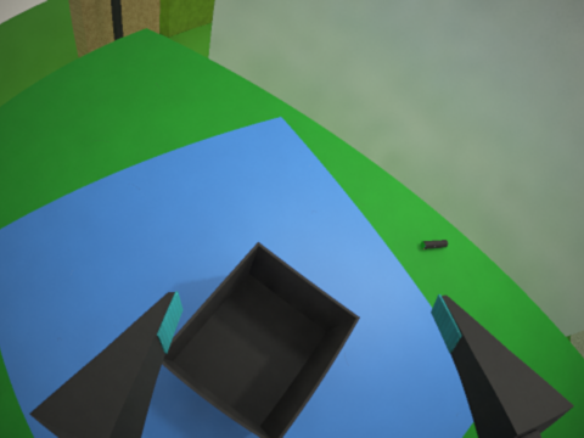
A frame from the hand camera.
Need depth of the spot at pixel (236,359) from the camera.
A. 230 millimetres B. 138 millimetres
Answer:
A.
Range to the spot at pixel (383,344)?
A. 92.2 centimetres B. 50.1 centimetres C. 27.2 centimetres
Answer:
C.
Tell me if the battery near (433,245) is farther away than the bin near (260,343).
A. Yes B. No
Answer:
A.
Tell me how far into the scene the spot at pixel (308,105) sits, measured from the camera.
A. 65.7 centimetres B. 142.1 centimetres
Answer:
A.
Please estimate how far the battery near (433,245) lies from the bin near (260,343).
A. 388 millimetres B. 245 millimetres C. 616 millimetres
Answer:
B.
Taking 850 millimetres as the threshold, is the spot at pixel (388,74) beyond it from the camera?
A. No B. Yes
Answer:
A.
